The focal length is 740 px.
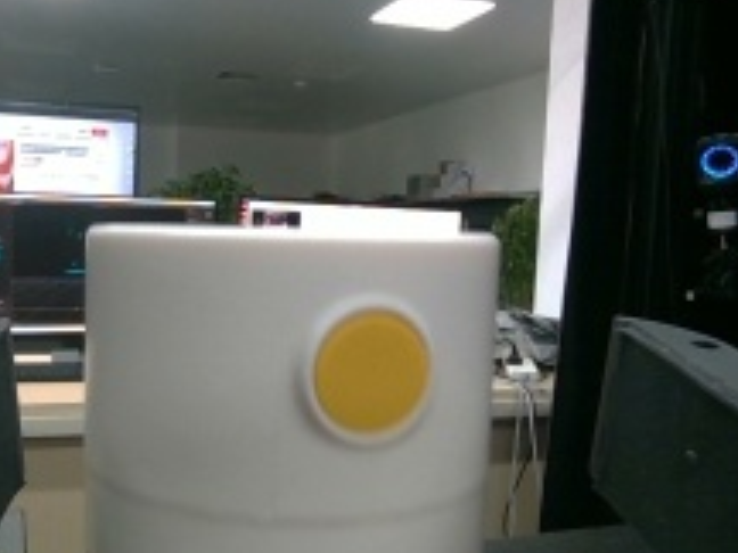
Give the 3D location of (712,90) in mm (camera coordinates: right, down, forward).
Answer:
(502, -276, 1208)

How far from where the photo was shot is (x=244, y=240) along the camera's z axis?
79 millimetres

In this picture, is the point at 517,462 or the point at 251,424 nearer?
the point at 251,424

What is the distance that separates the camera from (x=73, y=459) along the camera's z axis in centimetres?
122.6

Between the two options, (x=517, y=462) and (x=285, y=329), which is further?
(x=517, y=462)

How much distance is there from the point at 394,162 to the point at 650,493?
639.8 cm

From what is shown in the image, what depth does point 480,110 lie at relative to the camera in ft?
18.622

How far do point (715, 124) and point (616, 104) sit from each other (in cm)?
14.0

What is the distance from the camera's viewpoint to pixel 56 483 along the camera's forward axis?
3.984ft

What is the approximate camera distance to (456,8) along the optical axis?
444.2 centimetres

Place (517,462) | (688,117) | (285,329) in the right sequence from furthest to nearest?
1. (517,462)
2. (688,117)
3. (285,329)

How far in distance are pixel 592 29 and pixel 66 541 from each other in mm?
1205

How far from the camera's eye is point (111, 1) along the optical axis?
4.381m

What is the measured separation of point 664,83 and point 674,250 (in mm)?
244

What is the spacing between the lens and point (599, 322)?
51.55 inches

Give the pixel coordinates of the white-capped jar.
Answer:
(288,459)

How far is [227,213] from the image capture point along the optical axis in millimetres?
1805

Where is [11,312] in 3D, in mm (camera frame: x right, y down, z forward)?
(-812, 80, 1588)
